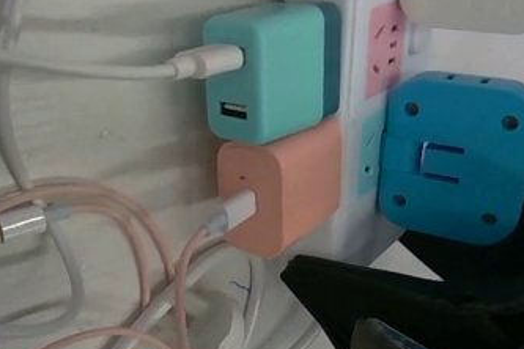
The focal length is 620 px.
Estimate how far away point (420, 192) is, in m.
0.256
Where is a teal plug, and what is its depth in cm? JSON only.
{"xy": [263, 102], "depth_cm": 19.9}
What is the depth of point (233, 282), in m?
0.280
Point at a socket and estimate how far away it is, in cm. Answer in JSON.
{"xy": [389, 24], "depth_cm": 23.1}
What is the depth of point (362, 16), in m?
0.218
